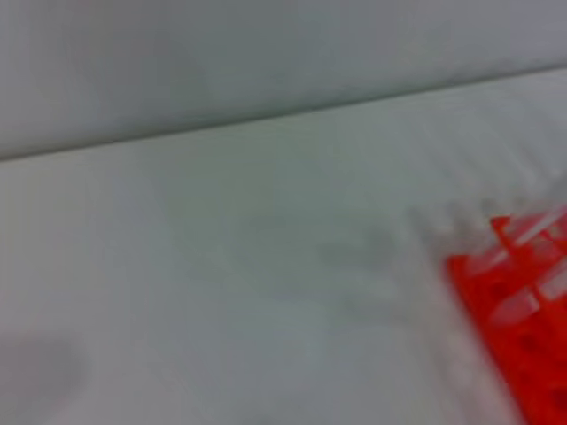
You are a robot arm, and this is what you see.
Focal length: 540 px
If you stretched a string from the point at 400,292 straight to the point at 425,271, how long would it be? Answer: Straight line: 3.2cm.
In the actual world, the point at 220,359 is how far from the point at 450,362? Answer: They're about 14.5cm apart.
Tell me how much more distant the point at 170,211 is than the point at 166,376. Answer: Just about 5.3cm.
